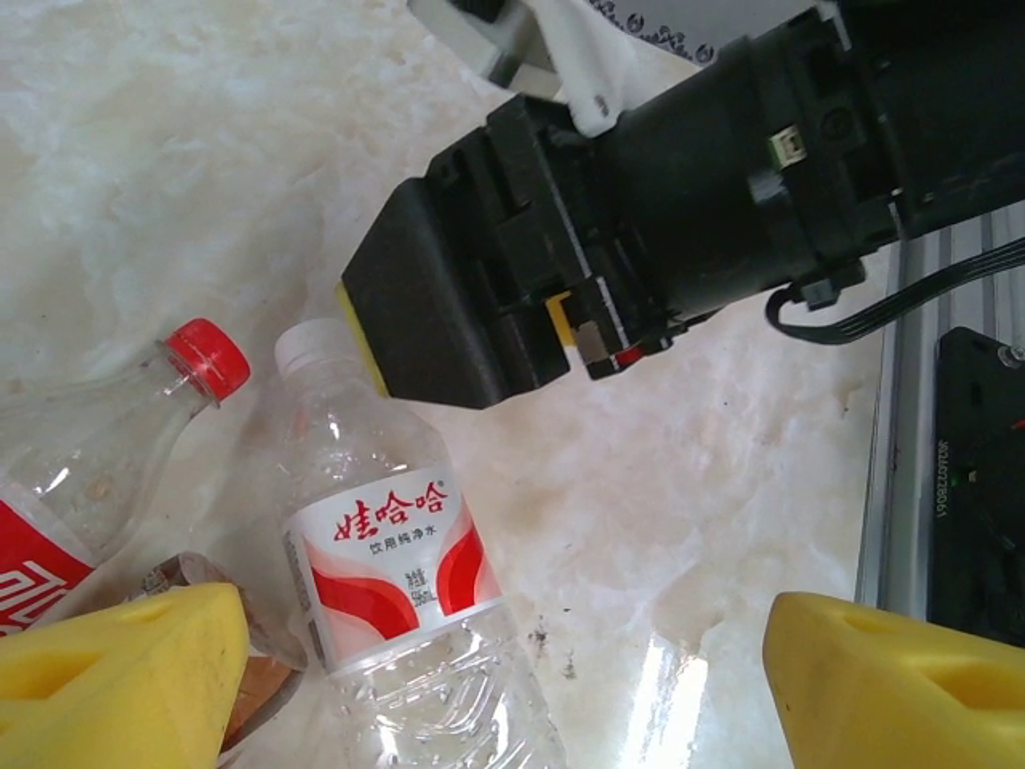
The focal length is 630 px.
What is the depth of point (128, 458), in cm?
21.0
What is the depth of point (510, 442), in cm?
28.0
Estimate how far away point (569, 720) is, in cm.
23.6
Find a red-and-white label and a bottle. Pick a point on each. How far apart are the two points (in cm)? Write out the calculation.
Red-and-white label: at (386, 553), depth ≈ 18.9 cm
Bottle: at (407, 620), depth ≈ 18.2 cm
Offset in the image plane ≈ 1.9 cm
Depth offset = 18.9 - 18.2 = 0.7 cm
Straight-line distance = √(offset in the image plane² + depth offset²) = √(1.9² + 0.7²) = 2.0 cm
